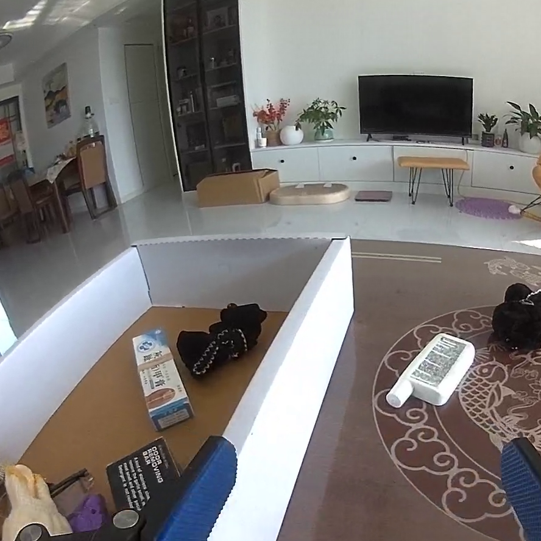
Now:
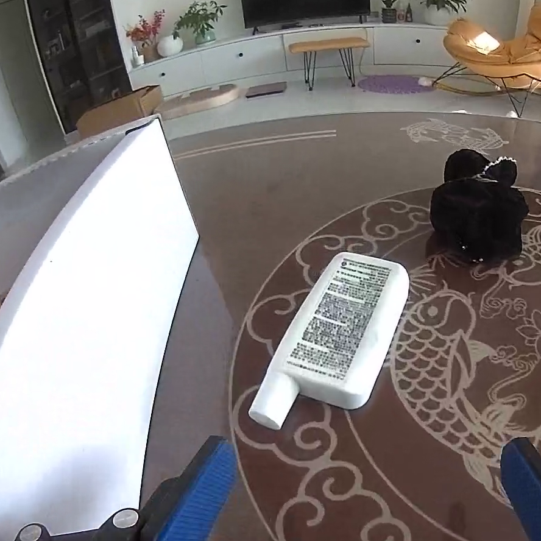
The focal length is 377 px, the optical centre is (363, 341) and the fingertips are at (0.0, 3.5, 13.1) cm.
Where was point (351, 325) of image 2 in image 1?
[443, 367]
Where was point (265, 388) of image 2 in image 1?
[396, 387]
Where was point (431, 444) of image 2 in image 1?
[475, 426]
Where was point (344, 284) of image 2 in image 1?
[441, 348]
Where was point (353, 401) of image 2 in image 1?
[439, 401]
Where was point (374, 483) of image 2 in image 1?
[443, 437]
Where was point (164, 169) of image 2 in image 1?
[347, 269]
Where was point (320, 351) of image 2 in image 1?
[426, 375]
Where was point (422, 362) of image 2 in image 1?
[475, 392]
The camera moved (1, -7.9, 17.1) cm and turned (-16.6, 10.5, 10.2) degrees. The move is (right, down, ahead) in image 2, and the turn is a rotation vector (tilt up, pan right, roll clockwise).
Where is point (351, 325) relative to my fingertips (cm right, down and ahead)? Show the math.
In image 1: (443, 367)
Lens distortion: small
Corrected for the turn = (443, 367) rotated by (16.6, -10.5, -10.2) degrees = (367, 249)
Disparity in y = 249 - 325 = -76 px
Pixels from centre = 249 - 341 = -92 px
Depth = (focal length * move down - pixels from centre * move ahead) / disparity = (377 * (-7.9) - (-92) * 17.1) / (-76) = (-2978.3 - (-1573.2)) / (-76) = -1405.1 / (-76) = 18.5 cm
Right of the camera = (x - centre x) * depth / focal length = (351 - 363) * 18.5 / 377 = -0.6 cm
Down from the camera = (y - centre y) * depth / focal length = (325 - 341) * 18.5 / 377 = -0.8 cm
From the fingertips = (right, down, depth) - fingertips = (-0.6, -0.8, 18.5) - (0.0, 3.5, 13.1) = (-0.6, -4.3, 5.4) cm
Is that point where the fingertips would close? no
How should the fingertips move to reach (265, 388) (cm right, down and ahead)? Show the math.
In image 1: (396, 387)
Lens distortion: small
Corrected for the turn = (396, 387) rotated by (16.6, -10.5, -10.2) degrees = (324, 277)
Disparity in y = 277 - 388 = -111 px
Pixels from centre = 277 - 341 = -64 px
Depth = (focal length * move down - pixels from centre * move ahead) / disparity = (377 * (-7.9) - (-64) * 17.1) / (-111) = (-2978.3 - (-1094.4)) / (-111) = -1883.9 / (-111) = 17.0 cm
Right of the camera: about -4.6 cm
Down from the camera: about 2.2 cm
From the fingertips = (right, down, depth) - fingertips = (-4.6, 2.2, 17.0) - (0.0, 3.5, 13.1) = (-4.6, -1.3, 3.9) cm
Is that point where the fingertips would close? no
